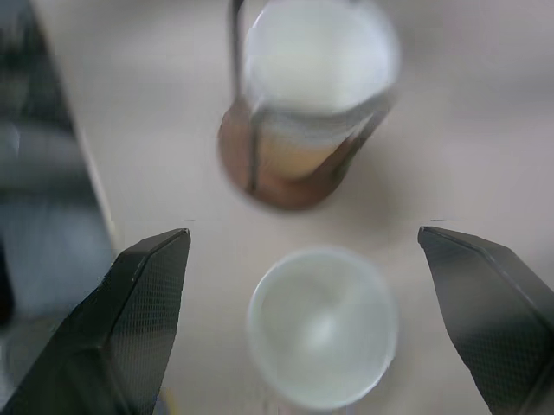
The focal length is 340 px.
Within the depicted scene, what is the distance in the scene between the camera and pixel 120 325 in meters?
0.060

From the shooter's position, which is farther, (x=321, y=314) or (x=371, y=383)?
(x=321, y=314)

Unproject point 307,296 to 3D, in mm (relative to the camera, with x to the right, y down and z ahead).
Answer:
(24, 60, 238)

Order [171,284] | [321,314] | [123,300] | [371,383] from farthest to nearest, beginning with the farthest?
1. [321,314]
2. [371,383]
3. [171,284]
4. [123,300]

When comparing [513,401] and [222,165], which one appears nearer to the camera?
[513,401]

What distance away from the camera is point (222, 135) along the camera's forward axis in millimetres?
271

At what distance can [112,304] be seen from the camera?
2.43 inches

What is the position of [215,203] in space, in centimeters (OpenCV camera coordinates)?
(-4.4, -0.4, 26.2)

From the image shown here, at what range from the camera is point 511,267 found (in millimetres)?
70

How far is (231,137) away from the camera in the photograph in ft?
0.884

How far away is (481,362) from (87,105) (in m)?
0.300

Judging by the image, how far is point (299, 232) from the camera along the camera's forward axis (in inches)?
10.27

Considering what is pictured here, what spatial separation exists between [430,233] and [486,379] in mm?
39

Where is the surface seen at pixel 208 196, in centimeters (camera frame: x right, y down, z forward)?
(-5.0, -1.0, 26.3)

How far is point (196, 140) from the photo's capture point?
0.271 metres

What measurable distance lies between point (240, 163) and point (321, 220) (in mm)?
76

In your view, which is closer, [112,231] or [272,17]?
[272,17]

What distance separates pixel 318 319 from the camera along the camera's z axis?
234 millimetres

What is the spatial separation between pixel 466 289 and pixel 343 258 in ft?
0.361

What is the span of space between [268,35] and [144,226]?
16.2 centimetres

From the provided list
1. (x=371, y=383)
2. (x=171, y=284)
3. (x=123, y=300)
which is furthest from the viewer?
(x=371, y=383)

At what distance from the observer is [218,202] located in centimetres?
26.2
